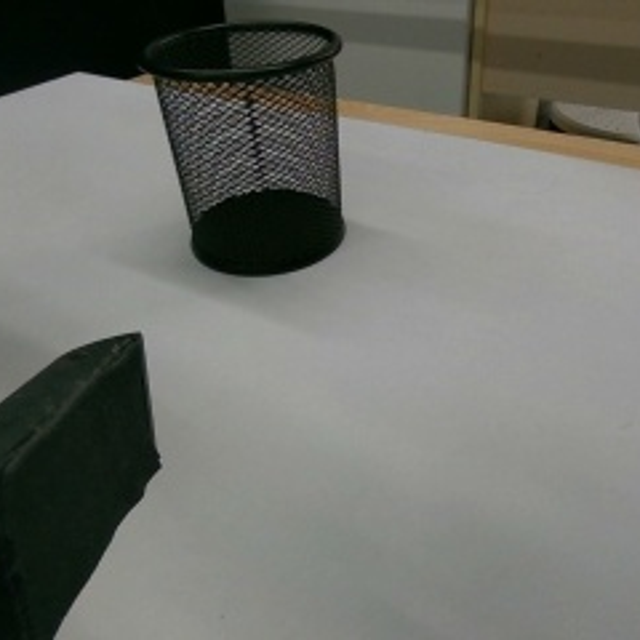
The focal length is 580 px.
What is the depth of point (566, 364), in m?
0.227
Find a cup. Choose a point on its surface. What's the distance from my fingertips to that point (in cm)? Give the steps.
Where the fingertips would meet: pixel (404, 353), depth ≈ 11.2 cm
Cup: pixel (254, 148), depth ≈ 24.6 cm
Ahead = object depth - fingertip depth = 24.6 - 11.2 = 13.4 cm
Right of the fingertips ≈ -5.3 cm
Down from the fingertips ≈ -7.9 cm
Distance = √(ahead² + right² + down²) = √(13.4² + (-5.3)² + (-7.9)²) = 16.4 cm
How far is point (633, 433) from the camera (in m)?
0.198
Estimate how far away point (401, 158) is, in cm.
39.3
